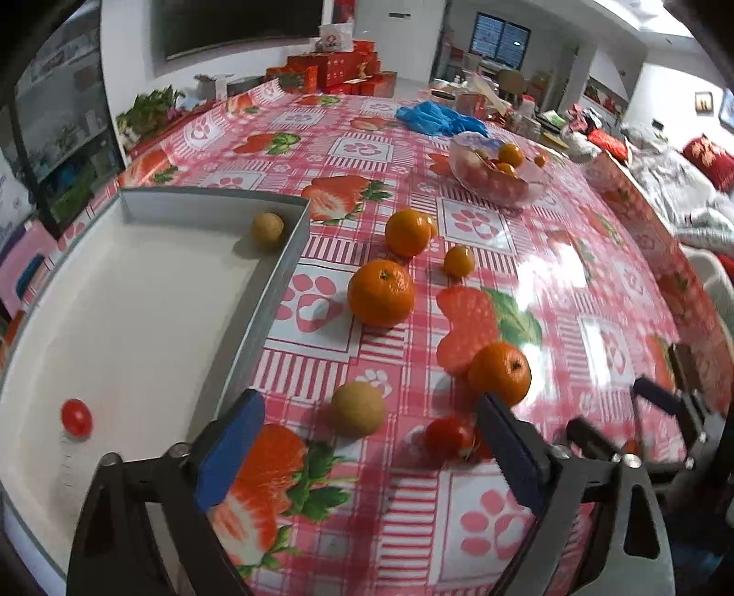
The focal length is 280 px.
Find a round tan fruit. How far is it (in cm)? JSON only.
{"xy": [358, 404], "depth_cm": 12.0}
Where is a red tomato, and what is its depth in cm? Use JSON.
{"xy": [449, 437], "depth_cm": 11.8}
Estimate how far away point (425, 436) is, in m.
0.128
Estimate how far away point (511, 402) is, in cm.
13.0
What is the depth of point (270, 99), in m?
0.421
